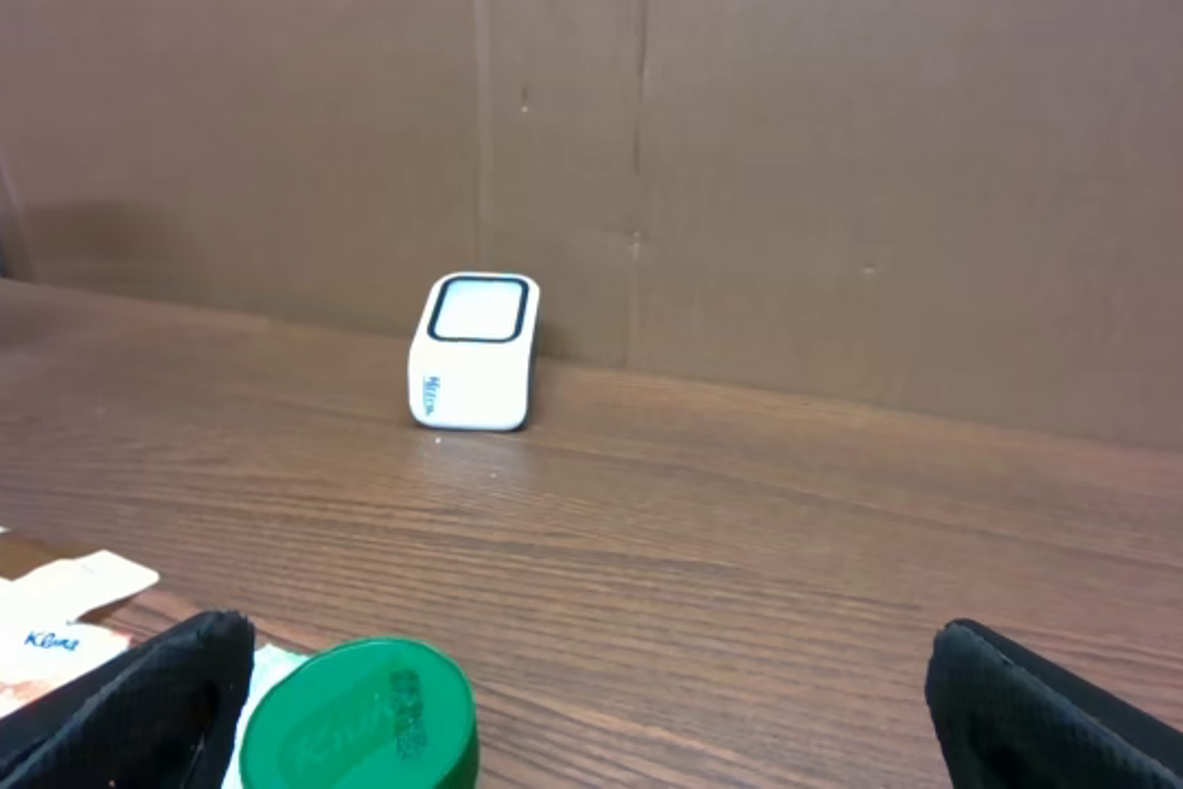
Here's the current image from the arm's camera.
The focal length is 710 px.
As the crow flies, the jar lid at x=355, y=717 to the scanner at x=476, y=349 is 34.1 cm.
The distance from the camera to the scanner is 52.4 cm.
Side to side, the width of the scanner is about 9.2 cm.
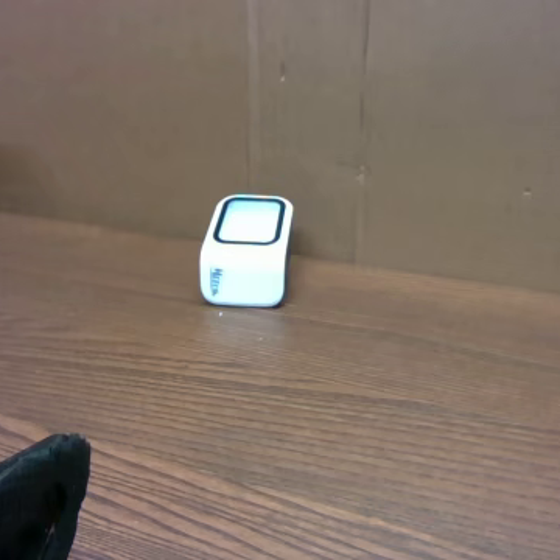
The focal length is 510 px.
The distance from the camera to the scanner is 52.3 cm.
